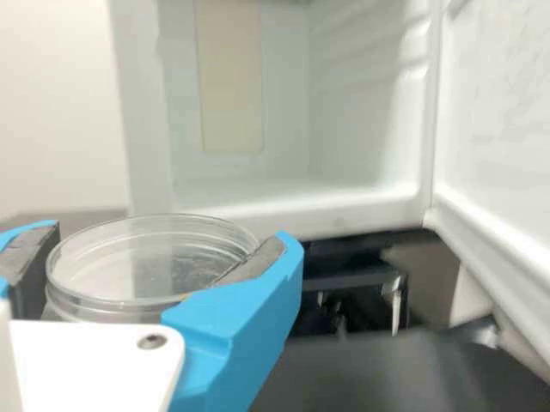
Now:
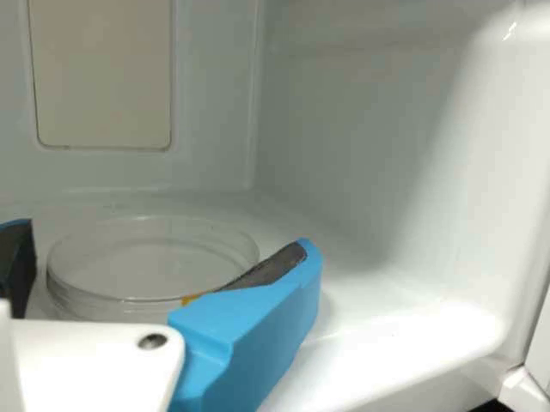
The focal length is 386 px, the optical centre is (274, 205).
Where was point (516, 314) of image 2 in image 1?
[421, 178]
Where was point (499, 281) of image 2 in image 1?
[413, 167]
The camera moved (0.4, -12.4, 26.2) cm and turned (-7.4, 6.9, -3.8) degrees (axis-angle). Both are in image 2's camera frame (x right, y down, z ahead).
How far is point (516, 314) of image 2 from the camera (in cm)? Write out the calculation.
Same point in image 1: (421, 178)
Lens distortion: small
Without the rotation = (421, 178) rotated by (7.4, -6.9, 3.8) degrees = (375, 137)
Parallax in y = 137 - 314 = -177 px
Pixels from centre = 137 - 205 = -68 px
Depth = (focal length * move down - pixels from centre * move ahead) / parallax = (386 * (-12.4) - (-68) * 26.2) / (-177) = (-4786.4 - (-1781.6)) / (-177) = -3004.8 / (-177) = 17.0 cm
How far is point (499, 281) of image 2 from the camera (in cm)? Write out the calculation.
Same point in image 1: (413, 167)
Lens distortion: small
Without the rotation = (413, 167) rotated by (7.4, -6.9, 3.8) degrees = (368, 126)
Parallax in y = 126 - 281 = -155 px
Pixels from centre = 126 - 205 = -79 px
Depth = (focal length * move down - pixels from centre * move ahead) / parallax = (386 * (-12.4) - (-79) * 26.2) / (-155) = (-4786.4 - (-2069.8)) / (-155) = -2716.6 / (-155) = 17.5 cm
